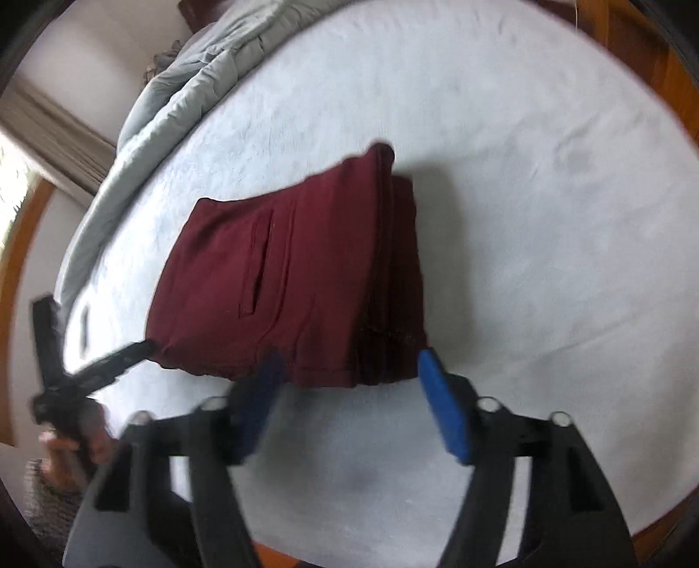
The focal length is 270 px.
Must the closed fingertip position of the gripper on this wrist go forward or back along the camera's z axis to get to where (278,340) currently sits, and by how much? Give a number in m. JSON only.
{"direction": "forward", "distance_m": 0.039}

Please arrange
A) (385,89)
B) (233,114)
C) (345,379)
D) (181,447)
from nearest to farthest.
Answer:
1. (181,447)
2. (345,379)
3. (385,89)
4. (233,114)

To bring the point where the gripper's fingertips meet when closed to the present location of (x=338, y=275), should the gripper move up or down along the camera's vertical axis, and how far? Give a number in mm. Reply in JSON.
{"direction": "up", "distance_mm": 45}

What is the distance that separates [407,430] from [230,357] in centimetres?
14.5

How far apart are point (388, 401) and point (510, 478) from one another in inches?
5.73

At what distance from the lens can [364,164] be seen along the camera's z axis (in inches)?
7.57

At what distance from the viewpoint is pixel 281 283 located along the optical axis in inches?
7.61

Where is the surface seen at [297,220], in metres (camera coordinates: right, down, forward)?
(-0.043, -0.056, 0.207)

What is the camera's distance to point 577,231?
159mm

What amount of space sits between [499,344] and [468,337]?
0.02m

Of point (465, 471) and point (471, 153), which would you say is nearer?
point (465, 471)

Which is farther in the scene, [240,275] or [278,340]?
[240,275]

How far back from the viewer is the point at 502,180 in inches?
7.94

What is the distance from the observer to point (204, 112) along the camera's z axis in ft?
2.03

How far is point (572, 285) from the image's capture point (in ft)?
0.50

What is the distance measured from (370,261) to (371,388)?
0.315 ft

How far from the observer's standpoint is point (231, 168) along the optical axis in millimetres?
405

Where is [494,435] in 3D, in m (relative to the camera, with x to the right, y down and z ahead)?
(0.042, 0.043, 0.062)

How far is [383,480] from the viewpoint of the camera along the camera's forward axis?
0.17 metres

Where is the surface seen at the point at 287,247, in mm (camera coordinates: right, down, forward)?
(-50, -33, 204)

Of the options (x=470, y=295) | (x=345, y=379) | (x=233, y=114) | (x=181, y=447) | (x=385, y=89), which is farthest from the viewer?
(x=233, y=114)

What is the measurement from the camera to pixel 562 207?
0.17 m

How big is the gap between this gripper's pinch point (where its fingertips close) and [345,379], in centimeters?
2.2

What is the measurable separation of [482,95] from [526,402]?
13.46 inches

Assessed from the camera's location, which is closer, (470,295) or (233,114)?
(470,295)

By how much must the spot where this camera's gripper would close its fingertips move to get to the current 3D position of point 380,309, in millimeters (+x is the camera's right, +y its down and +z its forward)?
(17, -24, 30)

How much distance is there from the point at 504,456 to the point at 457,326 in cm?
13.7
